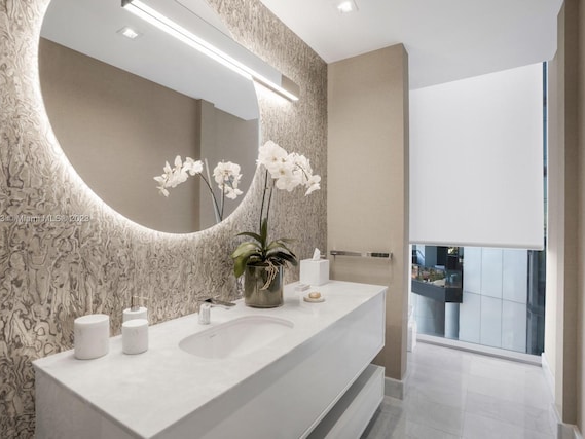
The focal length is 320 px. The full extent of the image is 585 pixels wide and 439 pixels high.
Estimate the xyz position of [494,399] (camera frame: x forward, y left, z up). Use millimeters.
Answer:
(2242, -1380, -1234)

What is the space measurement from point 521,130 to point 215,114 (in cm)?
238

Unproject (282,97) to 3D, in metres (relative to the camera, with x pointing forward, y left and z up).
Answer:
(1.98, 0.06, 0.75)

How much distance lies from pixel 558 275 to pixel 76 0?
2.62m

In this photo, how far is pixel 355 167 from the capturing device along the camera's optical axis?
2403 millimetres

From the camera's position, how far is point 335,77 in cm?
249

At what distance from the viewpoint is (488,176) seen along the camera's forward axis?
2.64 metres

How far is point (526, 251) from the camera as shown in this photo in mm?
2748

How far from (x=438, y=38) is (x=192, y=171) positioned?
1909mm

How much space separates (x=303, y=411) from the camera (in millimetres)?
1100

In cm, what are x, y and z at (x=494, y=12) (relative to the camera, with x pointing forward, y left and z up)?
(192, -118, 121)

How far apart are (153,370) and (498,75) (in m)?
3.12

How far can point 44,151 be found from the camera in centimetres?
92

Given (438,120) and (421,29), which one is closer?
(421,29)

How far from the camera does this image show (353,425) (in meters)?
1.56

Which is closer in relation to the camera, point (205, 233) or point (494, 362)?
point (205, 233)

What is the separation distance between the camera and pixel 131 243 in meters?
1.15

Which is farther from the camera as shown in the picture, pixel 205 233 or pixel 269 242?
pixel 269 242

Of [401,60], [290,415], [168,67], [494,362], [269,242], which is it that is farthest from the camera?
[494,362]

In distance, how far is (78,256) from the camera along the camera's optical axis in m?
1.00

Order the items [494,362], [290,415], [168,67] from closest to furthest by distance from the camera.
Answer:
[290,415] → [168,67] → [494,362]

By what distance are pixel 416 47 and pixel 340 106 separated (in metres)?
0.64

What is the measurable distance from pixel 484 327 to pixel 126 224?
3.11m
